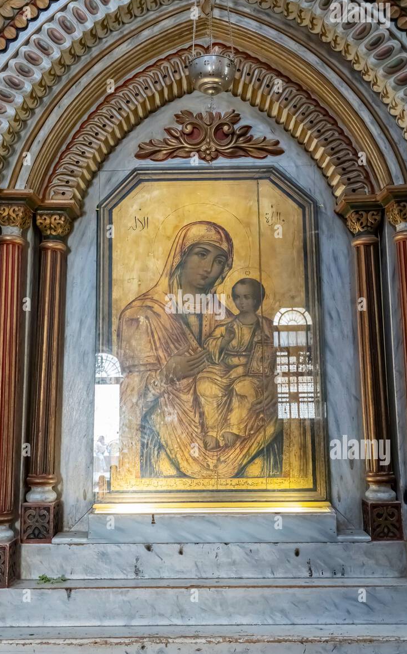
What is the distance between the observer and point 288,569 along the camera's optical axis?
4662mm

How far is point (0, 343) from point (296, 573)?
2851 millimetres

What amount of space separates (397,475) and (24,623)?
3.01 m

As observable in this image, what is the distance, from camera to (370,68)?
16.3 ft

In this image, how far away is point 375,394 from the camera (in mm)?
4950

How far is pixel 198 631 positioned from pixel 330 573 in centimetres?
109

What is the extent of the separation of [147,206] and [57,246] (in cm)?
87

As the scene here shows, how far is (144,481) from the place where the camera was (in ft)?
16.6

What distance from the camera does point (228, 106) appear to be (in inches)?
220

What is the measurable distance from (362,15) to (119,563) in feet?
15.5

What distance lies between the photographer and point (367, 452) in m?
4.94

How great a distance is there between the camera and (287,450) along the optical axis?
507 cm

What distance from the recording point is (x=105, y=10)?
199 inches

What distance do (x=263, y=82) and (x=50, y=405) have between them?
10.8 feet

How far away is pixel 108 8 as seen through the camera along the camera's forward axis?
199 inches

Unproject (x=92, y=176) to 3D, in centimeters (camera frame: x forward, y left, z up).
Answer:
(548, 99, 134)

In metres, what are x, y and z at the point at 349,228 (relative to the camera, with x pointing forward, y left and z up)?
(5.27, -1.24, 0.84)

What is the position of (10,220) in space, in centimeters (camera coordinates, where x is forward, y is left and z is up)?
(490, 154, 85)
